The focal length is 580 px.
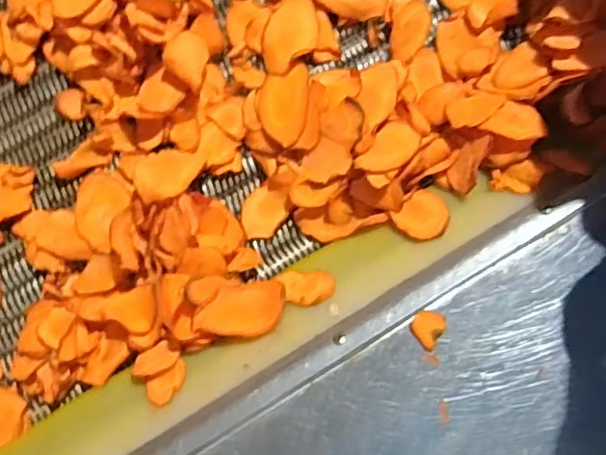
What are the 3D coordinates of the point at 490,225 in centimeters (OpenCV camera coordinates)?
(12.6, -0.2, 39.1)

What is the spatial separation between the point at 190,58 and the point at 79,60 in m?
0.091

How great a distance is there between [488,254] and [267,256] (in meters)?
0.158

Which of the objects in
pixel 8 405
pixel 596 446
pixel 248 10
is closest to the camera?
pixel 596 446

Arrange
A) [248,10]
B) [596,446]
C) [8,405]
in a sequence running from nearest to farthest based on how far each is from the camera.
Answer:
[596,446], [8,405], [248,10]

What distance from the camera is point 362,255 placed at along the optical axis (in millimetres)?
405

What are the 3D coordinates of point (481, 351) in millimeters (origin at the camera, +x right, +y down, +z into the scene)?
(111, 77, 364)

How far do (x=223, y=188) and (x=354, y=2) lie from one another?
17.5cm

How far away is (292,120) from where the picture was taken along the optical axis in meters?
0.430

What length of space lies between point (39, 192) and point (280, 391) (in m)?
0.239

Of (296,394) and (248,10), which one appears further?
(248,10)

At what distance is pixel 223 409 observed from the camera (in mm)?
364

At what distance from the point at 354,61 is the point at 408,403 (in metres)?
0.259

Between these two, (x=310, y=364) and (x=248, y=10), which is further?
(x=248, y=10)

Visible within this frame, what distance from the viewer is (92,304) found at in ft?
1.335

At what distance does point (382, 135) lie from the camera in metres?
0.412

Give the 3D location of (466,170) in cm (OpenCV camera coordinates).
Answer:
(11.4, -4.0, 40.6)

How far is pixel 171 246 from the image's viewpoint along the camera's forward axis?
16.00 inches

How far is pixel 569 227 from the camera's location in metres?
0.383

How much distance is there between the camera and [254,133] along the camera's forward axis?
43.8 cm

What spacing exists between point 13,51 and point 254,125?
19.9 cm

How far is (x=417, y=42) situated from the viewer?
1.495 feet
